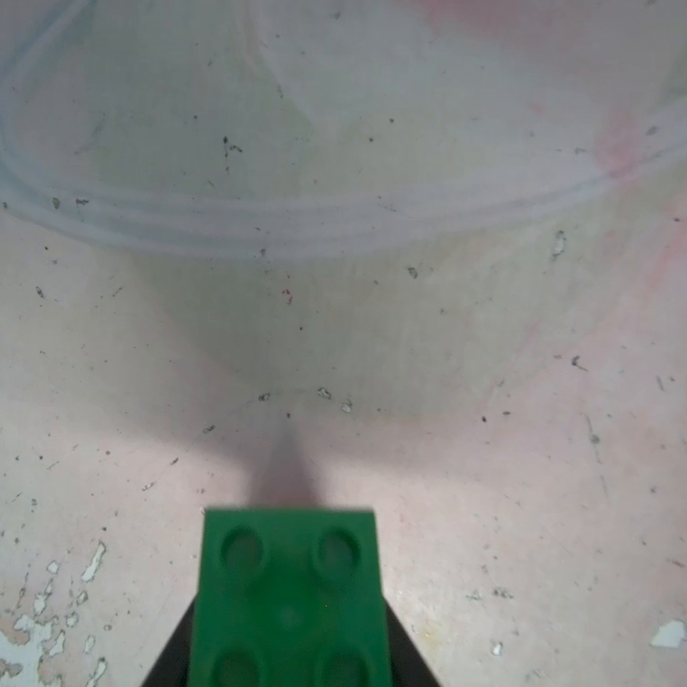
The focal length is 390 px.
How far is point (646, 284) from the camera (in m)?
0.125
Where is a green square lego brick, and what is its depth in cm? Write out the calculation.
Location: (289, 616)
Opposite edges: (196, 597), (382, 597)
Apparent size = 382 − 196 = 186 px
True size ≈ 3.1 cm
Distance from the camera = focal length × true size ÷ apparent size = 390 × 3.1 ÷ 186 = 6.5 cm
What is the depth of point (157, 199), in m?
0.132
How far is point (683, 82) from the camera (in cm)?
12.0
